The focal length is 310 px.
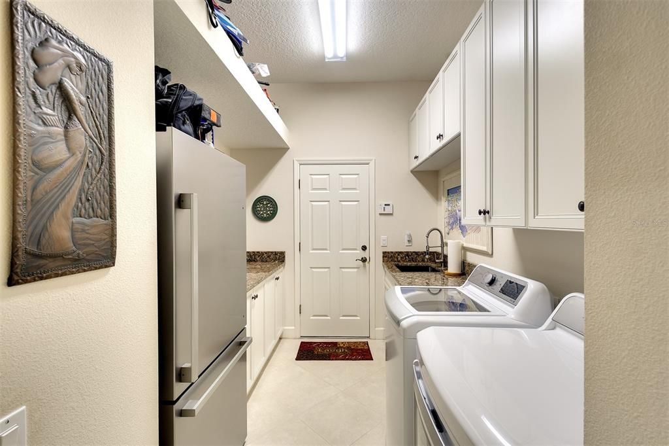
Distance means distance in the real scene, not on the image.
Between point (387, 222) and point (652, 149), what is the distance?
3113 millimetres

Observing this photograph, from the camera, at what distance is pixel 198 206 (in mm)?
1195

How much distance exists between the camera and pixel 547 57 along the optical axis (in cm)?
108

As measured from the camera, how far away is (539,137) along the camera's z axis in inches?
44.9

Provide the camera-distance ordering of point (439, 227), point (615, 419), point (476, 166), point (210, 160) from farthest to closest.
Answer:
point (439, 227), point (476, 166), point (210, 160), point (615, 419)

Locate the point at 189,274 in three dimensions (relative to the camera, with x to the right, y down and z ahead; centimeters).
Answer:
(-53, 19, 113)

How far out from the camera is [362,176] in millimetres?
3445

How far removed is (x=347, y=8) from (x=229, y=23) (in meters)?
1.00

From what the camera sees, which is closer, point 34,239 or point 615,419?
point 615,419

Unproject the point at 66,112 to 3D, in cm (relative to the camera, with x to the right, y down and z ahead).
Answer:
(-57, -24, 66)

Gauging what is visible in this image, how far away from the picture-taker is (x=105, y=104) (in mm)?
778

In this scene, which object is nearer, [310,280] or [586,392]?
[586,392]

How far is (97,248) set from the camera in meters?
0.76

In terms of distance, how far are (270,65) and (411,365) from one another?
286cm

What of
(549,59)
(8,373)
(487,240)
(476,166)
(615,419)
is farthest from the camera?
(487,240)

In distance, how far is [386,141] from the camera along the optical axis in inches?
135

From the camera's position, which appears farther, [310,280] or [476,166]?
[310,280]

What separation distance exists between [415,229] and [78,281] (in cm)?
307

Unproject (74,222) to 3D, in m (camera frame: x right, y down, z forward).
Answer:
(-0.58, 0.00, 0.69)

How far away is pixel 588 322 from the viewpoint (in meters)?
0.42

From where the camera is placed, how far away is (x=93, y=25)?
765 mm

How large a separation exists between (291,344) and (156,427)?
7.81 ft

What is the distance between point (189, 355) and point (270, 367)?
186 centimetres
